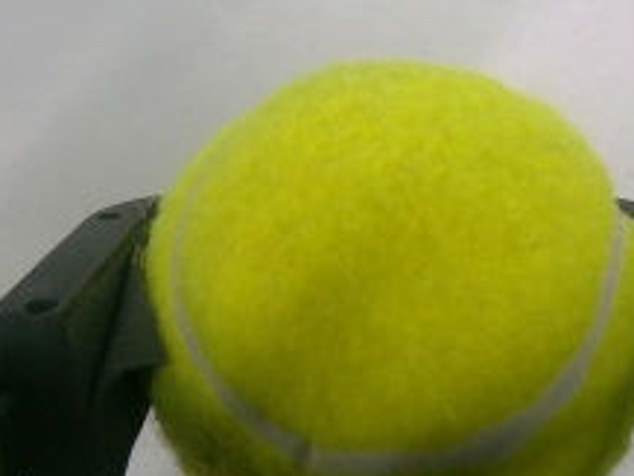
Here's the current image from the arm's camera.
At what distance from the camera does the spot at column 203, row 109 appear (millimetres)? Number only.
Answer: 165
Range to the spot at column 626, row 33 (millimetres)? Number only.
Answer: 172
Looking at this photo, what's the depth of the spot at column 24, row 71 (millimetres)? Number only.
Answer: 160
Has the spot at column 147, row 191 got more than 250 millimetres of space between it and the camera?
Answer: No
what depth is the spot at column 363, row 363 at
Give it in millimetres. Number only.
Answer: 64
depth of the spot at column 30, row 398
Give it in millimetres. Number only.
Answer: 75
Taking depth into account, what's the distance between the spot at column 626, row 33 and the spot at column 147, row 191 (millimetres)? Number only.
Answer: 135
